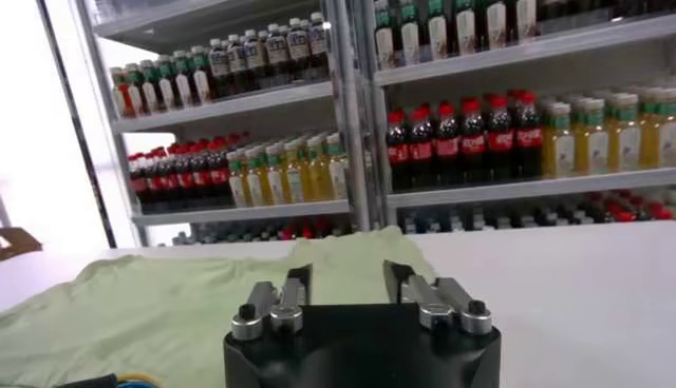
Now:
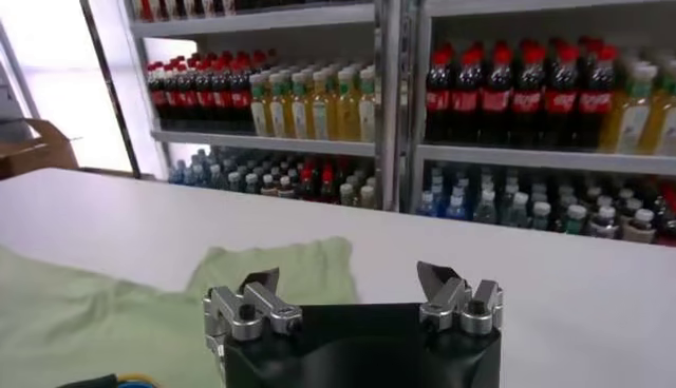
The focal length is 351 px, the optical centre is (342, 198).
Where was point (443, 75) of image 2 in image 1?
[399, 131]
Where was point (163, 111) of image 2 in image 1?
[143, 197]
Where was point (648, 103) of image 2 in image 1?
[571, 133]
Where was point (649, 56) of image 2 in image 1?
[563, 98]
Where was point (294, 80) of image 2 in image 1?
[268, 152]
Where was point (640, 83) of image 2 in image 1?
[560, 118]
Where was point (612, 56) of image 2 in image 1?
[532, 99]
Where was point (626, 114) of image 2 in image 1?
[557, 144]
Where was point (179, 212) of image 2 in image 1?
[170, 266]
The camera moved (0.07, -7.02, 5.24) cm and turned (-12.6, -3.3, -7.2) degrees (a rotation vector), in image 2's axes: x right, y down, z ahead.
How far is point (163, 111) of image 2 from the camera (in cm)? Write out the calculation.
Match in image 1: (143, 197)
Lens distortion: small
With the camera's turn undone = (143, 197) rotated by (12.6, 3.3, 7.2) degrees = (170, 96)
Parallax in y = 96 - 111 = -15 px
Pixels from centre = 96 - 198 = -102 px
Depth = (focal length * move down - pixels from centre * move ahead) / parallax = (351 * (-7.02) - (-102) * 5.24) / (-15) = (-2464.02 - (-534.48)) / (-15) = -1929.54 / (-15) = 128.6 cm
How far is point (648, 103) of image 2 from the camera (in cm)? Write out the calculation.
Match in image 1: (571, 133)
Lens distortion: small
With the camera's turn undone = (571, 133) rotated by (12.6, 3.3, 7.2) degrees = (628, 79)
Parallax in y = 79 - 103 = -24 px
Pixels from centre = 79 - 198 = -119 px
Depth = (focal length * move down - pixels from centre * move ahead) / parallax = (351 * (-7.02) - (-119) * 5.24) / (-24) = (-2464.02 - (-623.56)) / (-24) = -1840.46 / (-24) = 76.7 cm
